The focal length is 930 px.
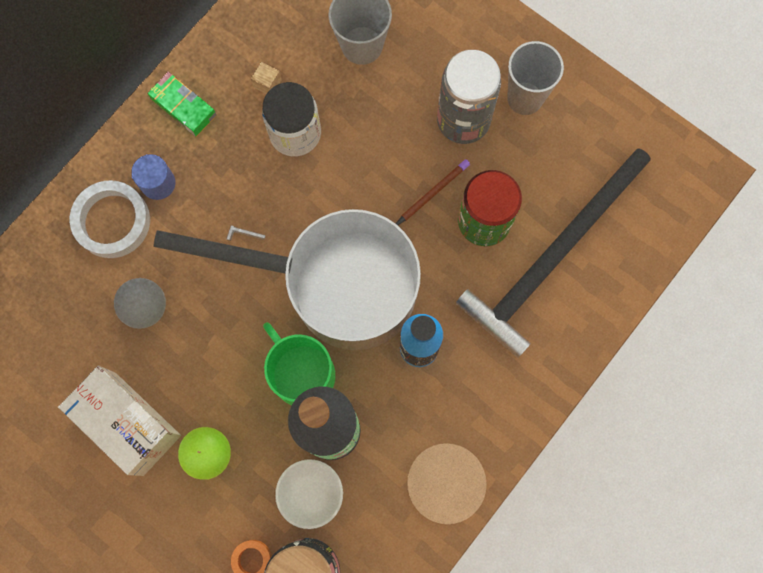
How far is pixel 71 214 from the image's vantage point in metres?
1.268

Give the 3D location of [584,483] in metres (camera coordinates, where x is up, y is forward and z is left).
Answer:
(-0.394, 1.869, -0.407)

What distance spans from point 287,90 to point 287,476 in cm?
50.2

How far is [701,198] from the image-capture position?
1.290 metres

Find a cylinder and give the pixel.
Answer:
(153, 177)

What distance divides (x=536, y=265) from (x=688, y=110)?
0.984 m

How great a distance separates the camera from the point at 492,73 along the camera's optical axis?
1174 mm

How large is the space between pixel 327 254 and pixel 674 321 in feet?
3.152

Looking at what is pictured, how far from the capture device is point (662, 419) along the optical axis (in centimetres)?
189.5

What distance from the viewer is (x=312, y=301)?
125.9 cm

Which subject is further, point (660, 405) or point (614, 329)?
point (660, 405)

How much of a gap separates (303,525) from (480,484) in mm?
233

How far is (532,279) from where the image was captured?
124.2 centimetres

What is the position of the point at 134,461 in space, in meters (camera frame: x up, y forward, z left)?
(-0.214, 1.142, 0.303)

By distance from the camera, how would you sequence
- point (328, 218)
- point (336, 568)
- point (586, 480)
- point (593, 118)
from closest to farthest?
1. point (336, 568)
2. point (328, 218)
3. point (593, 118)
4. point (586, 480)

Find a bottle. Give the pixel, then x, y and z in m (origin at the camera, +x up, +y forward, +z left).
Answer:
(324, 423), at (-0.138, 0.941, 0.058)

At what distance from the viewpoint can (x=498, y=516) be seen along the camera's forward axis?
1857 mm

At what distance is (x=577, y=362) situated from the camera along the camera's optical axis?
48.93 inches
